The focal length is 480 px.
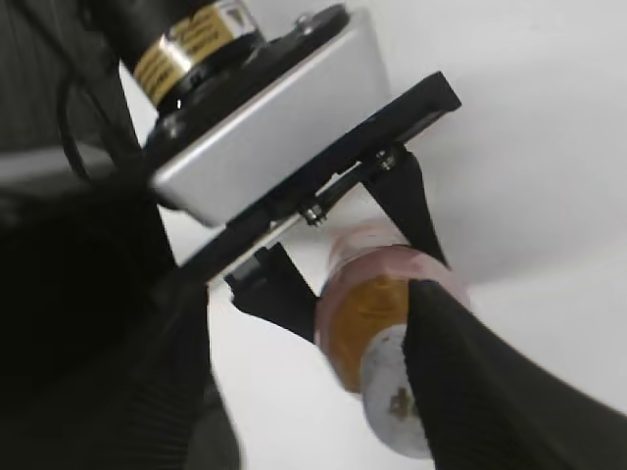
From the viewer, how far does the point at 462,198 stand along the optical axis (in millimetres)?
334

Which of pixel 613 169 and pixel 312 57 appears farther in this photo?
pixel 613 169

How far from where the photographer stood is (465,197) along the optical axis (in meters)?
0.334

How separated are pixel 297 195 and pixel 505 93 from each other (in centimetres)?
21.7

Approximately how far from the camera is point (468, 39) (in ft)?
1.096

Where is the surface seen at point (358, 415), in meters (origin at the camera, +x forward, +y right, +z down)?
(0.345, 0.030, 0.142)

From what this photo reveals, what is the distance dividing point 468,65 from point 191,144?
26.8 centimetres

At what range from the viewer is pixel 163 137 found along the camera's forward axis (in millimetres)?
127

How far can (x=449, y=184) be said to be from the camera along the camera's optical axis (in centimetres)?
33.5

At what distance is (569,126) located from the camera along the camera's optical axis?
0.327m

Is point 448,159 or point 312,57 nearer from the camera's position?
point 312,57

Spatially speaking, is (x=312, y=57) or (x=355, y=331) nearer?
(x=312, y=57)

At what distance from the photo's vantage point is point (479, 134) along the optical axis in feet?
1.093

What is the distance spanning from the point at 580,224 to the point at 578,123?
0.223ft

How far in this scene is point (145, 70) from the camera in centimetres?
15.4

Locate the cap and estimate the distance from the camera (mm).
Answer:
(397, 403), 120 mm

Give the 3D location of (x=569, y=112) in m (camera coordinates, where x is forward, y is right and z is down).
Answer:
(0.328, 0.171, -0.071)

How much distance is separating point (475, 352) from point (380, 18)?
0.301m
